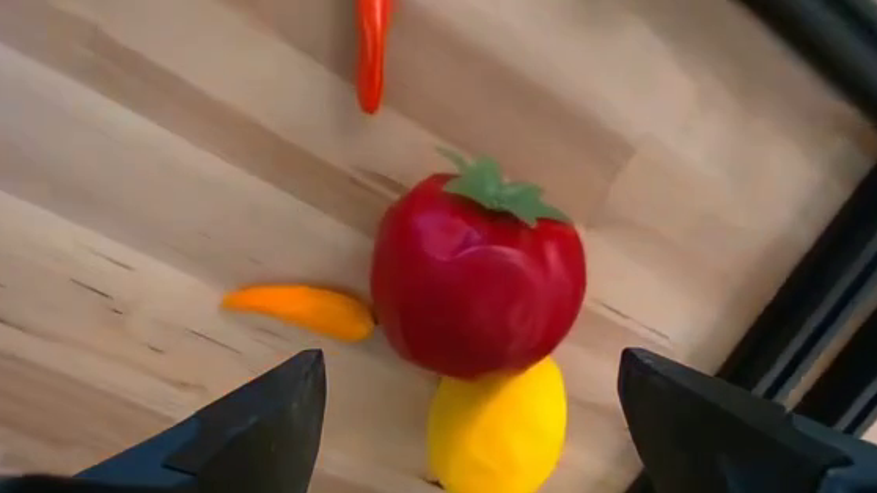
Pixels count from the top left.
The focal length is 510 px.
- range to the red fruit from gripper tips: 4.0 cm.
